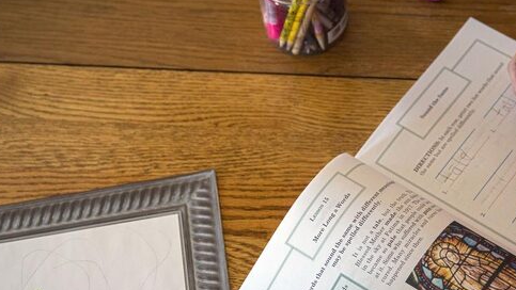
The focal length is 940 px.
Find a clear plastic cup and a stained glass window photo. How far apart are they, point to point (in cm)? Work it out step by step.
Clear plastic cup: at (307, 13), depth ≈ 84.3 cm
Stained glass window photo: at (474, 277), depth ≈ 75.5 cm
Offset in the image plane ≈ 27.0 cm
Depth offset = 84.3 − 75.5 = 8.8 cm
Distance = √(offset in the image plane² + depth offset²) = √(27.0² + 8.8²) = 28.4 cm
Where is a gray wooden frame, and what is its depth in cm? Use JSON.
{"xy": [59, 219], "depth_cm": 84.1}
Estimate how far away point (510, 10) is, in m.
0.89
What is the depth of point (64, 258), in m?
0.83
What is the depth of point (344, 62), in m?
0.88
